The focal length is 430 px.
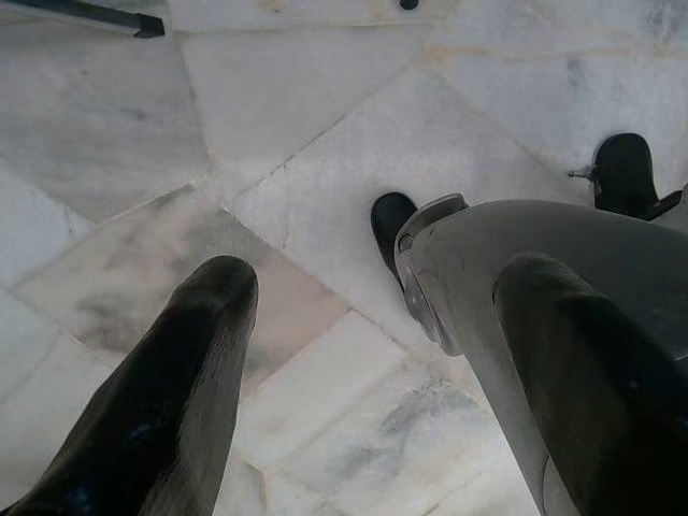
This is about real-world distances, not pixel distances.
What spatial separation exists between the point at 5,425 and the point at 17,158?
421mm

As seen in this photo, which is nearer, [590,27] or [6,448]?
[590,27]

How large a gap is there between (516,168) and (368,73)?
0.234 m

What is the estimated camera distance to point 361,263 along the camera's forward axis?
0.606 metres

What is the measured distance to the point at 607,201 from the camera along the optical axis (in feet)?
1.914

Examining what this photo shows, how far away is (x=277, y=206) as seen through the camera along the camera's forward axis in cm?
59.2

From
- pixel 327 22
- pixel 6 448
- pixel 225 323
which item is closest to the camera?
pixel 225 323

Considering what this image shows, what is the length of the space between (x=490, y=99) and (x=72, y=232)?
603 mm

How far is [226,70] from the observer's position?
21.93 inches

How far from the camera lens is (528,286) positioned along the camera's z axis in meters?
0.090

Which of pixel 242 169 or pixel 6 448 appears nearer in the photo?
pixel 242 169

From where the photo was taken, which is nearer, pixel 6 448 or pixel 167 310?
pixel 167 310

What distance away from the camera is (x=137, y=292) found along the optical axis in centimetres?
61.8

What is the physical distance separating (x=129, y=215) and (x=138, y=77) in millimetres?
182

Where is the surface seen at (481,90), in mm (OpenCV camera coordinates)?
(171, -221, 565)

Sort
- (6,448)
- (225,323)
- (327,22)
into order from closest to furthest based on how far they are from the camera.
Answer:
(225,323) → (327,22) → (6,448)

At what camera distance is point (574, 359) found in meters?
0.071

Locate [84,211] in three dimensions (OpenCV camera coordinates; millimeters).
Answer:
(-370, -68, 596)

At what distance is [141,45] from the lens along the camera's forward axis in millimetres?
551

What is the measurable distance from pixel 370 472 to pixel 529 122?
56.2cm

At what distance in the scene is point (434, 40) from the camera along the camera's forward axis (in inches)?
21.74

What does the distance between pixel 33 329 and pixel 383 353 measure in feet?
1.710

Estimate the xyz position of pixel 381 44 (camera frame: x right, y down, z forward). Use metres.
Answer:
(0.040, -0.276, 0.552)
